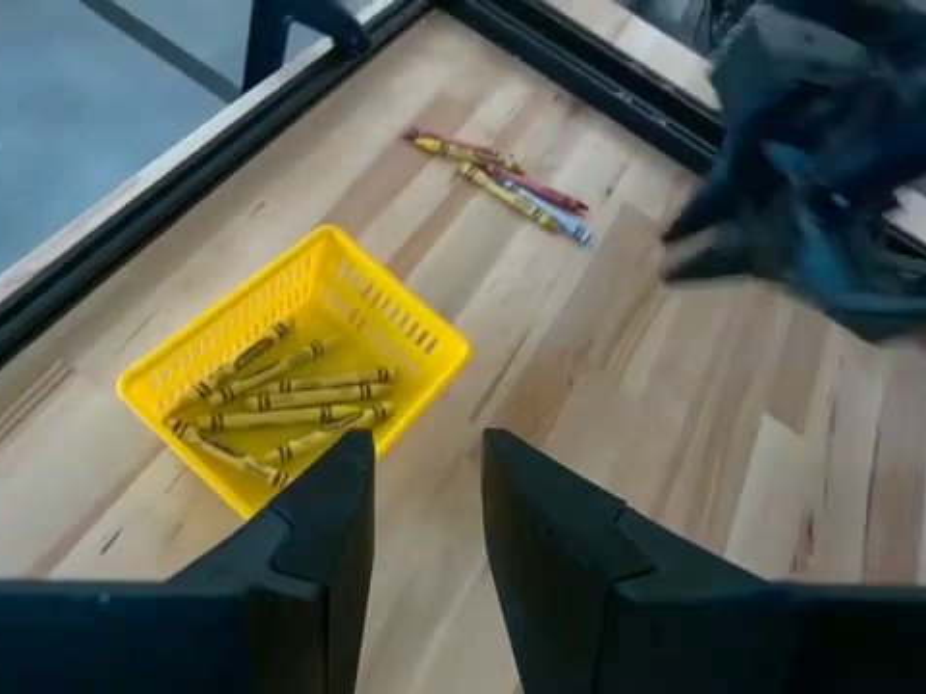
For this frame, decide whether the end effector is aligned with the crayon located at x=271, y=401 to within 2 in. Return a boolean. False
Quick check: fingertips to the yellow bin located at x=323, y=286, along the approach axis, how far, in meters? Around 0.280 m
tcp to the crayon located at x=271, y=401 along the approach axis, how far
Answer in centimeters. Around 22.4 cm
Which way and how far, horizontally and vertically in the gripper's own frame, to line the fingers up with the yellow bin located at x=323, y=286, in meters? 0.044 m left / 0.038 m down
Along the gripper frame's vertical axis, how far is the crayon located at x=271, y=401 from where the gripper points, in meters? 0.091 m down
